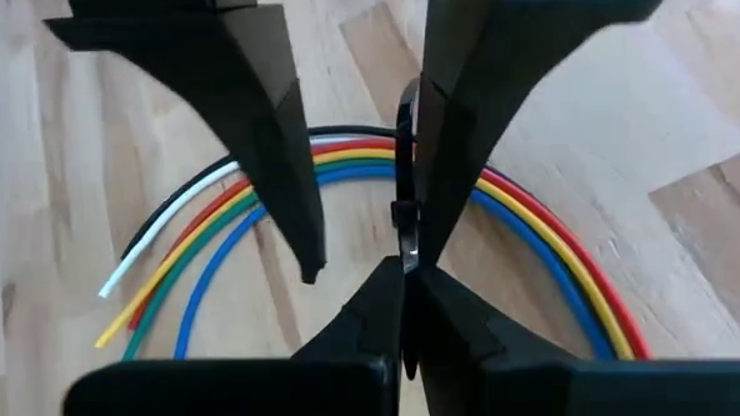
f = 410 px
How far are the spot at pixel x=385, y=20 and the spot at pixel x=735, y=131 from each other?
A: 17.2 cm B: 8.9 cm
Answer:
A: 17.2 cm
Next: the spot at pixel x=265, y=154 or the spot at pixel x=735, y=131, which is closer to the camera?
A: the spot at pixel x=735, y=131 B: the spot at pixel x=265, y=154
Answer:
B: the spot at pixel x=265, y=154
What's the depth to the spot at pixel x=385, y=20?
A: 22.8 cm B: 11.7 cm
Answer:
A: 22.8 cm
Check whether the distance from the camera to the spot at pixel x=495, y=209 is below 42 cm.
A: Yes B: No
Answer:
A: Yes
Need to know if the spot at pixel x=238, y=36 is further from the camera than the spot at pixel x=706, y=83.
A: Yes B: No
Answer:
B: No
